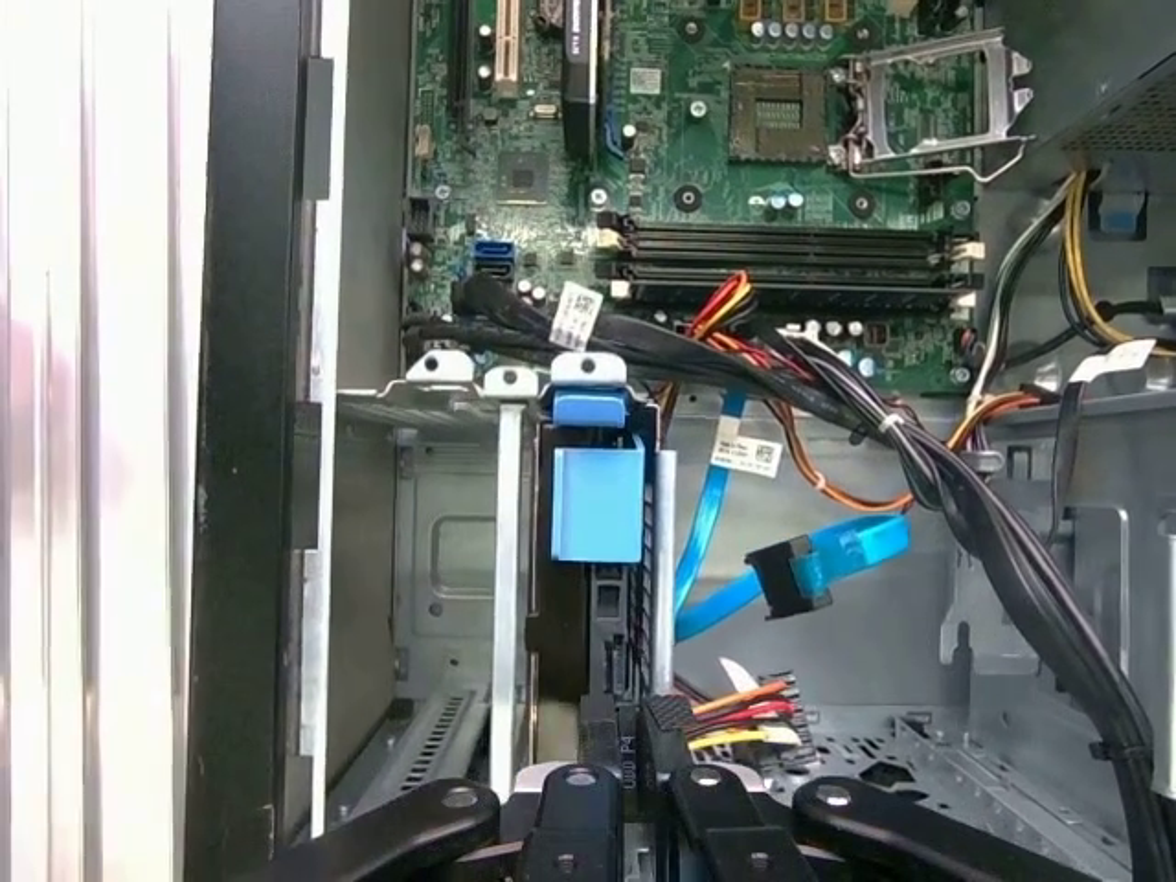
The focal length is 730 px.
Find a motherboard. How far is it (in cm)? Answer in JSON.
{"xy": [638, 151], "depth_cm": 31.3}
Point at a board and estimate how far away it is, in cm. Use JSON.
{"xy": [732, 109], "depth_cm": 31.3}
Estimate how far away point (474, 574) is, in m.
0.321
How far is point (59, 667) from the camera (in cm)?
32.4
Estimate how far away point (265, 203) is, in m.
0.152
